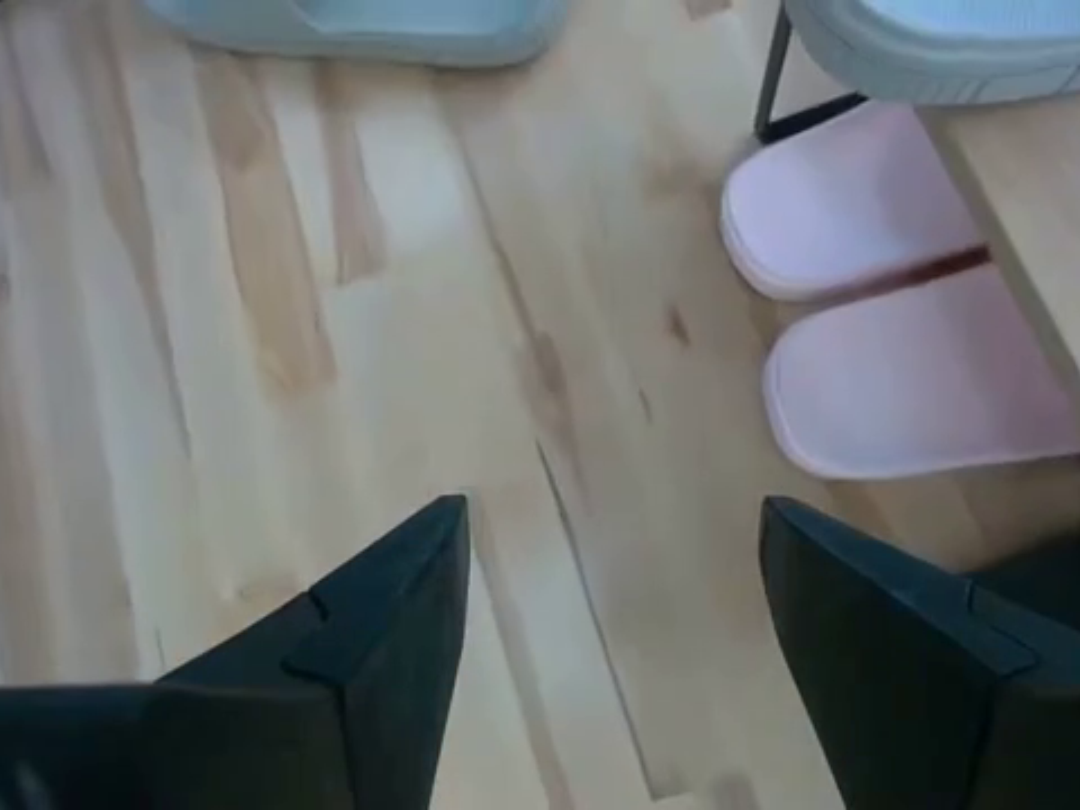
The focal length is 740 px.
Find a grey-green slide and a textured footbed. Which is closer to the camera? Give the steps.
Grey-green slide: at (428, 32), depth ≈ 39.4 cm
Textured footbed: at (910, 383), depth ≈ 32.2 cm
Depths: 32.2 < 39.4
Closer to the camera: textured footbed
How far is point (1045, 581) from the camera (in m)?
0.298
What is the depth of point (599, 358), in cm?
37.1
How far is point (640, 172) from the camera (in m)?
0.394
